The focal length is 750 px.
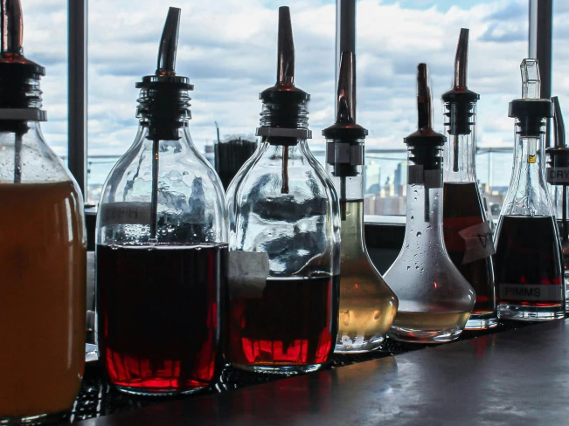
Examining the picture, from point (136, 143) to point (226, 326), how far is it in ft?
0.51

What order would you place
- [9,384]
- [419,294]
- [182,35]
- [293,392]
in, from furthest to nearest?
[182,35], [419,294], [293,392], [9,384]

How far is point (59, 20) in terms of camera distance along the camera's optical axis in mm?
4359

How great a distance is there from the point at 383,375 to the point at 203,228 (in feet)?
0.59

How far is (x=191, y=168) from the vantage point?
0.53 m

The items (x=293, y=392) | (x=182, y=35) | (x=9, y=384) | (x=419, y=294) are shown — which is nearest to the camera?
(x=9, y=384)

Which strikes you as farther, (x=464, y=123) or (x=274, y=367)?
(x=464, y=123)

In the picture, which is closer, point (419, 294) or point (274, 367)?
point (274, 367)

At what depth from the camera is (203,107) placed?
4369 mm

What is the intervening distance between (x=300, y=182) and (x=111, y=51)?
411 centimetres

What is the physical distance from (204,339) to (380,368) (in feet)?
0.55

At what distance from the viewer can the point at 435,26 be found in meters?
4.43

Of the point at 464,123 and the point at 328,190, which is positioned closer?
the point at 328,190

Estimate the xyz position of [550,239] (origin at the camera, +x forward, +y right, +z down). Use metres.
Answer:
(0.81, 0.29, 0.03)

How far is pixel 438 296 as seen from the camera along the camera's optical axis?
688 millimetres

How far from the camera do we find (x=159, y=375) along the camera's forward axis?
49 cm

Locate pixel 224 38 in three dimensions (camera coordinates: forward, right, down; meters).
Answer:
(4.49, -0.36, -1.04)

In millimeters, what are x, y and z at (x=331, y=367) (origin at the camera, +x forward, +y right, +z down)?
(597, 37, 123)

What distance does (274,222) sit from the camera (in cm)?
58

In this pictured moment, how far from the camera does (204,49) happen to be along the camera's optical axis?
14.6 ft

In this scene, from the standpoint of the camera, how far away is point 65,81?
4.38 m

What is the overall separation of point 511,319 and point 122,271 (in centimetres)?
49

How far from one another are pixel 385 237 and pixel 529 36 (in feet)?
8.51
